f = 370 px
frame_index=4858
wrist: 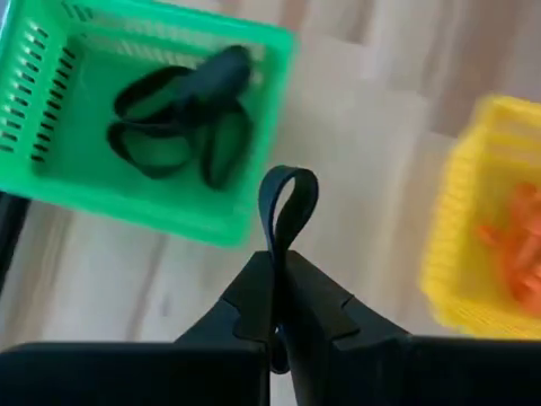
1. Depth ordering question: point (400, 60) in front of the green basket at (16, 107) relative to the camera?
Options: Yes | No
No
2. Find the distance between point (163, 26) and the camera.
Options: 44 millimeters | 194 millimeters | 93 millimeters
194 millimeters
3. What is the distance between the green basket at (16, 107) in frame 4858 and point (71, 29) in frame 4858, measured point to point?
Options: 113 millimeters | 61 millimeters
61 millimeters
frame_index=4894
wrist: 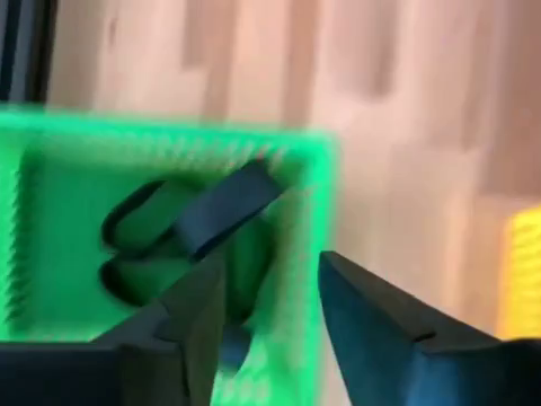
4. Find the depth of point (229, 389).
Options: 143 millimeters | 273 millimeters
143 millimeters
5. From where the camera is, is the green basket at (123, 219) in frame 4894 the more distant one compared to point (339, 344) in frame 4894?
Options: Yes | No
Yes
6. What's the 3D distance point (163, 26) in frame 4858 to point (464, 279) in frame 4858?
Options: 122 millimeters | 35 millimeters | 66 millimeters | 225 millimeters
225 millimeters
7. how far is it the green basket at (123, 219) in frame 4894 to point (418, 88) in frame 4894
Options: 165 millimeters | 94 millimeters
165 millimeters
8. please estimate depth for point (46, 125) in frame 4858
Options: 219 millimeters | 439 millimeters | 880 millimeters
219 millimeters
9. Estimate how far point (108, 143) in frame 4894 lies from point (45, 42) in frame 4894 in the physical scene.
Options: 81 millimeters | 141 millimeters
81 millimeters
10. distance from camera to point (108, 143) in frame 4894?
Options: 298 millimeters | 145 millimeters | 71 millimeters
145 millimeters
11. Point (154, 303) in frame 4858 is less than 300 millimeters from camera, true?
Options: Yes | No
Yes
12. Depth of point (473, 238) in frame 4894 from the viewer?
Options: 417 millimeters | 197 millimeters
197 millimeters
